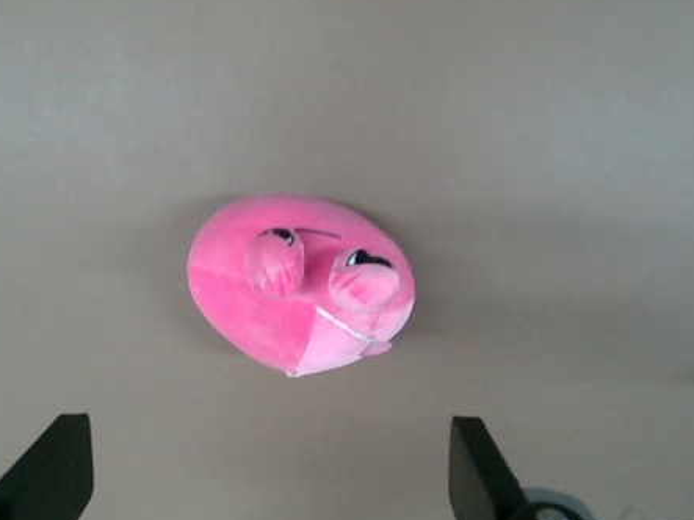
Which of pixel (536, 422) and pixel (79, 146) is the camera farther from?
Pixel (536, 422), it's more distant.
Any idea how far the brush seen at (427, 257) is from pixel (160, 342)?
I can't tell, because I don't see any brush.
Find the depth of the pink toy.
Its depth is about 426 mm.
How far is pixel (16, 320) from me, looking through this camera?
Around 562 mm.
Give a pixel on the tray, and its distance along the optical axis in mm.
I can't see the tray here.
